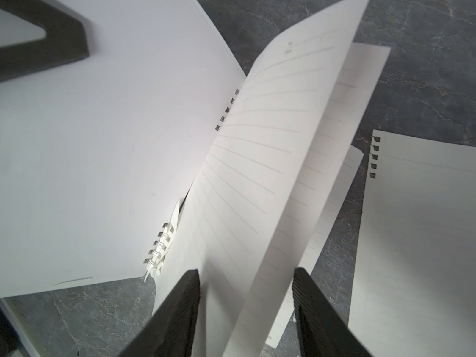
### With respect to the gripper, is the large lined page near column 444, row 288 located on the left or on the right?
Right

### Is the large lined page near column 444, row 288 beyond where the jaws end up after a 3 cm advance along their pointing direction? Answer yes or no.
Yes

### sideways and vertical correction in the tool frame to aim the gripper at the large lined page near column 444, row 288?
19.3 cm right; 9.2 cm down

